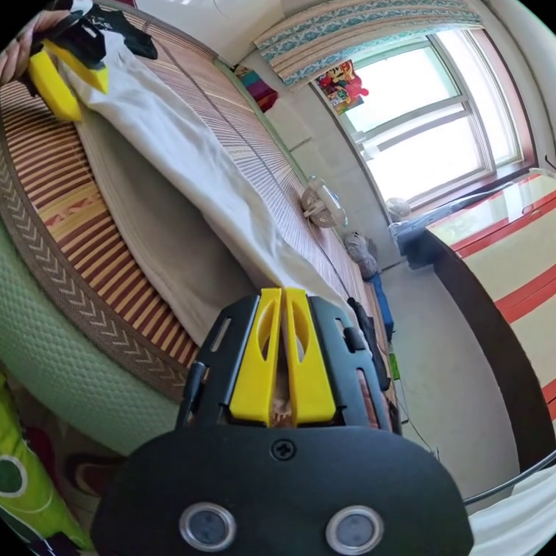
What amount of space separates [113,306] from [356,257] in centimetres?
192.7

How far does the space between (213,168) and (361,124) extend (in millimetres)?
2142

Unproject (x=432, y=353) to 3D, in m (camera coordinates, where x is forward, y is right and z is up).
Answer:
(1.281, 1.224, -0.579)

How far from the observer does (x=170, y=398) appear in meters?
0.178

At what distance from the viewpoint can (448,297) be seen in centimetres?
150.2

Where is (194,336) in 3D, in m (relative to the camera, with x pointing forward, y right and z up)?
(0.237, -0.104, -0.071)

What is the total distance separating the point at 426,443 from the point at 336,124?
264.0cm

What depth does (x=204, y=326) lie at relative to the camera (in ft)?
0.834

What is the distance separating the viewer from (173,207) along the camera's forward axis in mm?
275

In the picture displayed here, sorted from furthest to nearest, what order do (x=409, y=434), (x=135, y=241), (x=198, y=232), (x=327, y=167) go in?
(x=327, y=167), (x=409, y=434), (x=198, y=232), (x=135, y=241)

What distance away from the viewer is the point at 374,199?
1.906 m

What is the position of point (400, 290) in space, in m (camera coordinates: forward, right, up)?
(1.958, 1.298, -0.121)

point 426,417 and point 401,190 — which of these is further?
point 401,190

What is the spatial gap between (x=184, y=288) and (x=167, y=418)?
15.6 cm

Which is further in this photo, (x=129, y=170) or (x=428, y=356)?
(x=428, y=356)

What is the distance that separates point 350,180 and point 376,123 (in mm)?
760

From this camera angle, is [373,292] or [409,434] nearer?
[409,434]

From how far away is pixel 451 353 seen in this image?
46.09 inches

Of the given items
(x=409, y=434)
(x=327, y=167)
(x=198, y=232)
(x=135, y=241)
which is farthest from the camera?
(x=327, y=167)

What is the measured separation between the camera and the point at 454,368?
1.075 meters

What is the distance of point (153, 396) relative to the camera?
0.166 m

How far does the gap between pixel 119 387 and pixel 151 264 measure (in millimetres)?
143

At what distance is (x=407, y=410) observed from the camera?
111.5 cm
